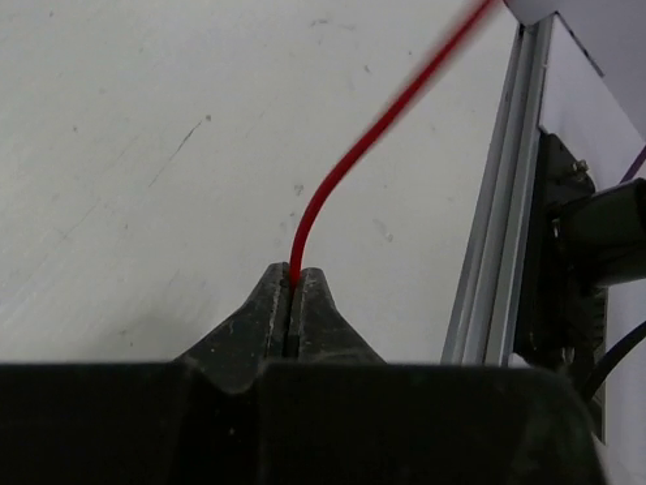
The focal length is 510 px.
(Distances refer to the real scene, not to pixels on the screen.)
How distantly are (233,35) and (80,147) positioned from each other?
94 mm

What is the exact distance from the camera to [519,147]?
0.397 meters

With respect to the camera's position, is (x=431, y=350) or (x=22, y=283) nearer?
(x=22, y=283)

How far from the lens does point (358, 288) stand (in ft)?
0.747

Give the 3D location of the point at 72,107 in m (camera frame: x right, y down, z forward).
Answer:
(-0.083, -0.045, 0.166)

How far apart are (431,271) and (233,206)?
11.7cm

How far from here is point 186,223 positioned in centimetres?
18.2

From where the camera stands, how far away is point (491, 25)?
1.354 ft

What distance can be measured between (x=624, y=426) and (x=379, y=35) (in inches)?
12.47

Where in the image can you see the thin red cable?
[340, 167]

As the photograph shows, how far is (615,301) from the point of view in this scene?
16.45 inches

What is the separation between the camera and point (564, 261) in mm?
337

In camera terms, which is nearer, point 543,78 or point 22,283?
point 22,283

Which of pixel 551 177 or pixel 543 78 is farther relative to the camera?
pixel 543 78

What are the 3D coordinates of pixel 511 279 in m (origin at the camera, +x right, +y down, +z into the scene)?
(0.116, 0.023, 0.317)

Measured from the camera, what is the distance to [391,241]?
0.251 m

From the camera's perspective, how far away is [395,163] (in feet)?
0.894

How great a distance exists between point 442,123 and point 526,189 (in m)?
0.094
